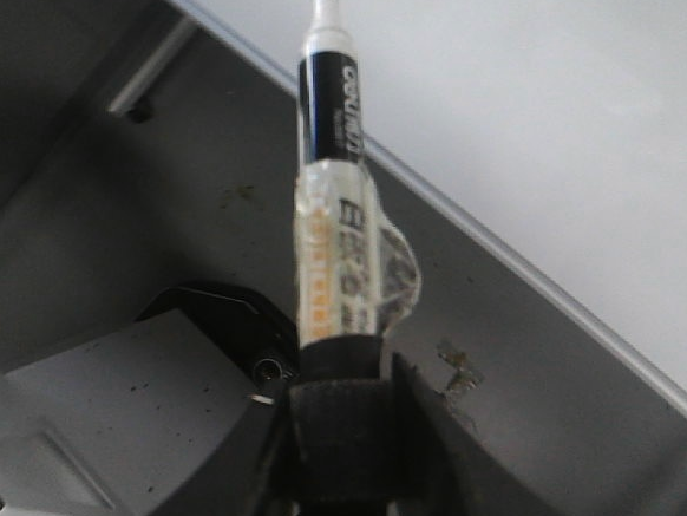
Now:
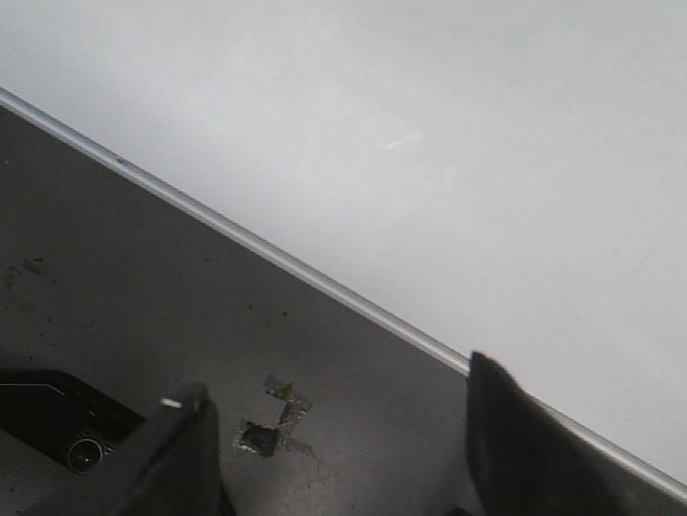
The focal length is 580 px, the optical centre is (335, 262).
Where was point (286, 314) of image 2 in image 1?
[472, 281]
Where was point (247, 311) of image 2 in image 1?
[433, 270]
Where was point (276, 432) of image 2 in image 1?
[442, 397]
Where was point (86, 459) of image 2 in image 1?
[268, 377]
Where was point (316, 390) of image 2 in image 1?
[491, 365]
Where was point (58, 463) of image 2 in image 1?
[243, 376]
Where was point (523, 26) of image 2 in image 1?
out of view
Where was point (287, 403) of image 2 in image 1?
[457, 371]
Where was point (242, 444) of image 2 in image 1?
hidden
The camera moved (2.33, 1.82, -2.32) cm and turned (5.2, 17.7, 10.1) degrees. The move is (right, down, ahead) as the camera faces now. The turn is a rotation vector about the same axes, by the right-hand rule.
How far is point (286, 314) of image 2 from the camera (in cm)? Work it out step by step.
Match in image 1: (472, 281)
Lens distortion: small
Corrected for the turn = (472, 281) rotated by (-5.2, -17.7, -10.1) degrees = (297, 325)
Disparity in x = 297 - 286 = 11 px
Pixels from centre = 297 - 335 = -38 px
Depth = (focal length * move right - pixels from centre * move ahead) / disparity = (580 * 2.33 - (-38) * (-2.32)) / 11 = (1351.4 - 88.16) / 11 = 1263.24 / 11 = 114.8 cm
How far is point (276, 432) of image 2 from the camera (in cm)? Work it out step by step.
Match in image 1: (442, 397)
Lens distortion: small
Corrected for the turn = (442, 397) rotated by (-5.2, -17.7, -10.1) degrees = (289, 446)
Disparity in y = 446 - 432 = 14 px
Pixels from centre = 446 - 262 = 184 px
Depth = (focal length * move down - pixels from centre * move ahead) / disparity = (580 * 1.82 - 184 * (-2.32)) / 14 = (1055.6 - (-426.88)) / 14 = 1482.48 / 14 = 105.9 cm
